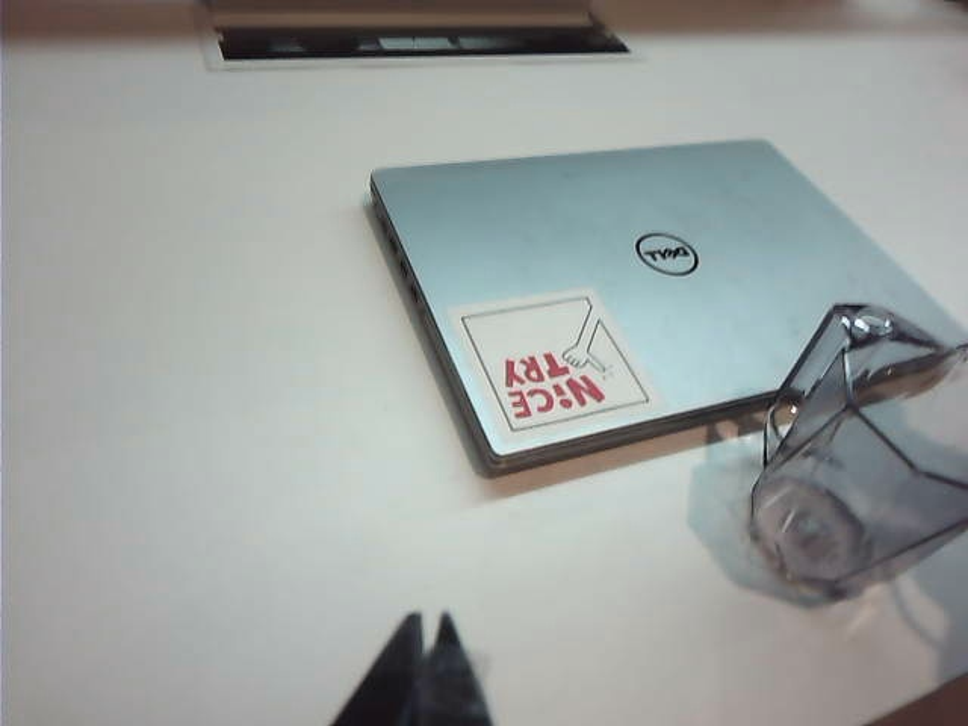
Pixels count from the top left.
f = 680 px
**Question:** To put the round logo at the image centre by sliding the object itself, should it move left or right?
**Answer:** Left

**Question:** Hand placement for shoving the round logo toward the gripper: left or right side of it, from the camera's view?
**Answer:** Right

